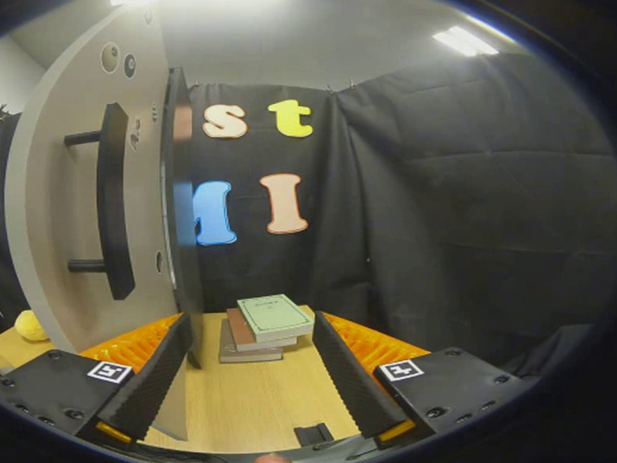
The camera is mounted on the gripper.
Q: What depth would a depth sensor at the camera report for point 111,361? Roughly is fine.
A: approx. 7 centimetres
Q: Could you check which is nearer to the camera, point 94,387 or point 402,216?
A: point 94,387
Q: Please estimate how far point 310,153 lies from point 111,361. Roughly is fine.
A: approx. 105 centimetres
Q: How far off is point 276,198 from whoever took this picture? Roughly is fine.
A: approx. 97 centimetres
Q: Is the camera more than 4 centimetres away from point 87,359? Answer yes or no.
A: yes
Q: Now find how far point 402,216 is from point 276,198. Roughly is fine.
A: approx. 47 centimetres
